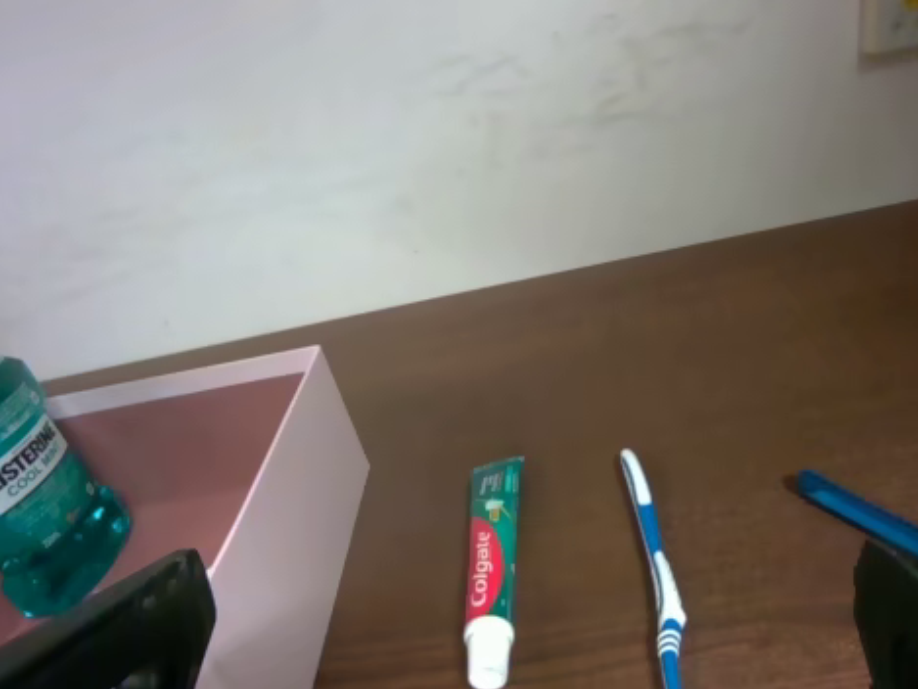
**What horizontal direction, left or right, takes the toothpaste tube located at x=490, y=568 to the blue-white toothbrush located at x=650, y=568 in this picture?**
right

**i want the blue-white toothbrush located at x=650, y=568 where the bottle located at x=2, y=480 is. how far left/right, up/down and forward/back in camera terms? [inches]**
left by 12.7 in, then up by 1.5 in, then forward by 0.8 in

